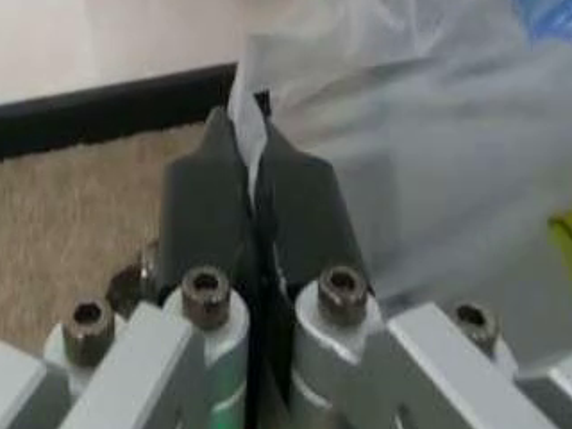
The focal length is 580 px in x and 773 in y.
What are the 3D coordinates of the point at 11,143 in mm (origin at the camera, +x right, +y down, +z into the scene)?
(-246, -46, 489)

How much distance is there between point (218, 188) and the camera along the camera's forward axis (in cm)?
11.3

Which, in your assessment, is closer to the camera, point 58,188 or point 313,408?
point 313,408

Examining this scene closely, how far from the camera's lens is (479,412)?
7.1 cm

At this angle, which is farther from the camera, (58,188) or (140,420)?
(58,188)

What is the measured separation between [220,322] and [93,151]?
0.477 metres

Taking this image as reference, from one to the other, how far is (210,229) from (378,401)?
36 mm

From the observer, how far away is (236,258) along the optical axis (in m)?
0.100

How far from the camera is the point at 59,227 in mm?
492

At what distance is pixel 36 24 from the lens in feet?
1.370

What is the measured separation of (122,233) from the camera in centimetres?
50.2

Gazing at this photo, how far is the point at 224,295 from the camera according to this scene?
0.293ft

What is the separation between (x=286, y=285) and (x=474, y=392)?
0.031 m

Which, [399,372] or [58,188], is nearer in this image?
[399,372]

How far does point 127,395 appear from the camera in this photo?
0.070m

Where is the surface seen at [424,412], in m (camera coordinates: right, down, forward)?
(0.016, 0.018, 0.077)

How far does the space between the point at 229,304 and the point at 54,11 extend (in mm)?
388
